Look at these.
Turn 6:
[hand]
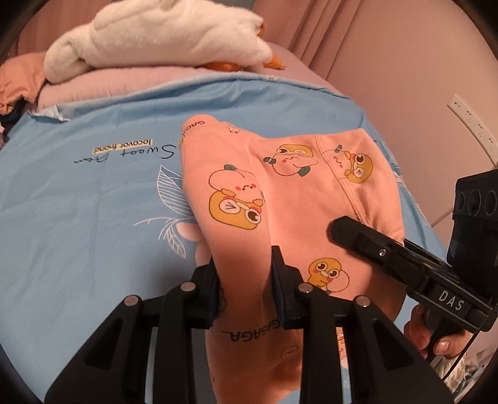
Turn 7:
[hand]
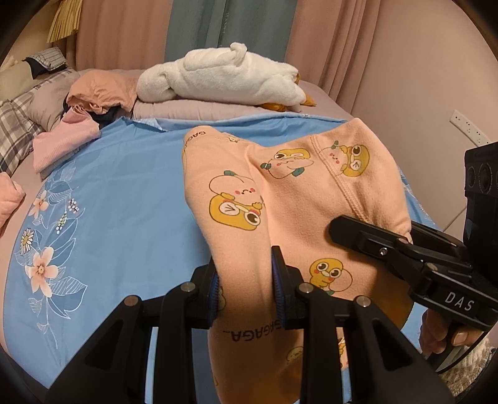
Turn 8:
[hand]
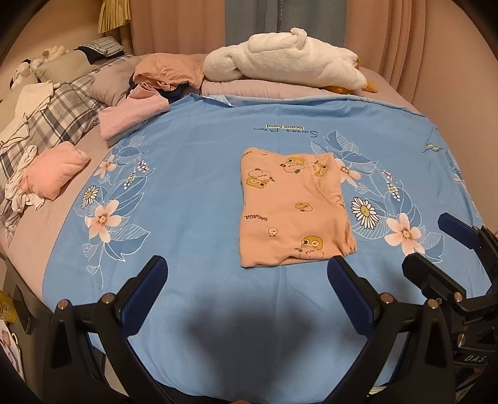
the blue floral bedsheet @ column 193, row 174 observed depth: 38.0 centimeters
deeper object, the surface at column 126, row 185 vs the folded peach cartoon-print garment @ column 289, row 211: the surface at column 126, row 185
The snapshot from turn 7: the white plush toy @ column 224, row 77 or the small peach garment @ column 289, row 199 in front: the small peach garment
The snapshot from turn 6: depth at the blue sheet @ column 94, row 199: 18.5 centimeters
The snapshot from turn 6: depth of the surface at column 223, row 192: 11.4 centimeters
